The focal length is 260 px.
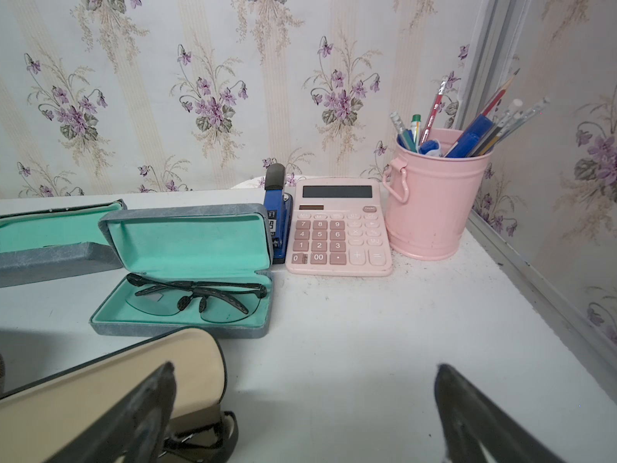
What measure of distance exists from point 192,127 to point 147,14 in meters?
0.154

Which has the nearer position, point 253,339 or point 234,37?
point 253,339

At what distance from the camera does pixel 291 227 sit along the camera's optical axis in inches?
13.75

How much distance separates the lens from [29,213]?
0.312 meters

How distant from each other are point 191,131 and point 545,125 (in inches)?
20.63

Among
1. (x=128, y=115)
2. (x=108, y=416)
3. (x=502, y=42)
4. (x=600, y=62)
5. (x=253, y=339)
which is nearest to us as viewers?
(x=108, y=416)

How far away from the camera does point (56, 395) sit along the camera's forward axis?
16.1 centimetres

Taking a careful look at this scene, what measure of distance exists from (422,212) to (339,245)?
0.099 meters

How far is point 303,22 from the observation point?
39.2 cm

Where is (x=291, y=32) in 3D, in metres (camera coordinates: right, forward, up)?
(-0.027, 0.398, 0.286)

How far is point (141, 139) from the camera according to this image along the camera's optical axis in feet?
1.505

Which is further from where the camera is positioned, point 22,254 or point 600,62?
point 600,62

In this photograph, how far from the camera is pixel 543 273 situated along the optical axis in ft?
1.071

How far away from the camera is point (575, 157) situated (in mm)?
298

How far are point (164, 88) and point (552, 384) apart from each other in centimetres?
59.1

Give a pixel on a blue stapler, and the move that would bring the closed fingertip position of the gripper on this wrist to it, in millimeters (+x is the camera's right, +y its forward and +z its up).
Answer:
(277, 217), offset (-37, 236, 67)

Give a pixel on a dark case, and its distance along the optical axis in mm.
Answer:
(80, 400), 165 mm

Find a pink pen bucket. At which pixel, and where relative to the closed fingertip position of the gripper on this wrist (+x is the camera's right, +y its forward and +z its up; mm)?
(431, 201), offset (132, 184, 80)

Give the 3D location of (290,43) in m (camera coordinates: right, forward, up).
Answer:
(-0.028, 0.407, 0.276)

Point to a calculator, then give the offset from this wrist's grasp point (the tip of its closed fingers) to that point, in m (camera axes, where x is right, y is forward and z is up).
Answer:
(338, 228), offset (0.043, 0.249, 0.054)

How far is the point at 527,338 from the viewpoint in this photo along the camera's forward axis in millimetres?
247
